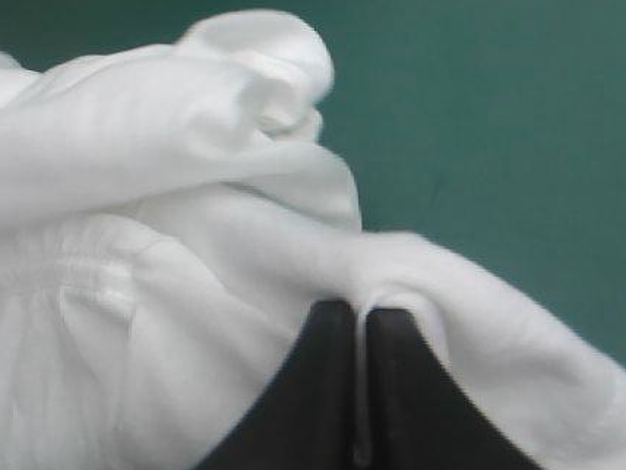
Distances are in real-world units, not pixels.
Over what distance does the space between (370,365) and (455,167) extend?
28.5cm

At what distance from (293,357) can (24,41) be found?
36.8 cm

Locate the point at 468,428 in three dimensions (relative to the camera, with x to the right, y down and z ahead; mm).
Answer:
(17, 21, 82)

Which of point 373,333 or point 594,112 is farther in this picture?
point 594,112

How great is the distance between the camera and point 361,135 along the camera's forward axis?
0.380m

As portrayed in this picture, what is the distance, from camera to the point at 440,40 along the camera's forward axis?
381 mm

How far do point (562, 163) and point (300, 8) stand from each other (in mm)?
164

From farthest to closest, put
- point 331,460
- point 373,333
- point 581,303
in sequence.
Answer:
point 581,303
point 373,333
point 331,460

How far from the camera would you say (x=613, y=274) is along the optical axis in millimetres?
358

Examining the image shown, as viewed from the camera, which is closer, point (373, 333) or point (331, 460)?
point (331, 460)

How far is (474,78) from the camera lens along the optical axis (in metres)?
0.376

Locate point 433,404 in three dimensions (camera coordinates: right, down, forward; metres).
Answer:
(0.014, 0.020, 0.087)

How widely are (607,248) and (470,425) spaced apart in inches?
12.04

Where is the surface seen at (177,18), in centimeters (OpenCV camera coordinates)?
(-7.6, -12.1, 39.9)

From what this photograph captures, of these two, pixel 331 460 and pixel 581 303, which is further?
pixel 581 303

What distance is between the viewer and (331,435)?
0.269 feet

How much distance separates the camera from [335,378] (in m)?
0.094

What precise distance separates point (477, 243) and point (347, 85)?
109mm

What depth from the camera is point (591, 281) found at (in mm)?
359

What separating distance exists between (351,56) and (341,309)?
0.291 m

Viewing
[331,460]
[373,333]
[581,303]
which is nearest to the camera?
[331,460]

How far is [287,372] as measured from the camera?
3.80 inches

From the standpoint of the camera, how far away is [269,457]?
7.8 cm
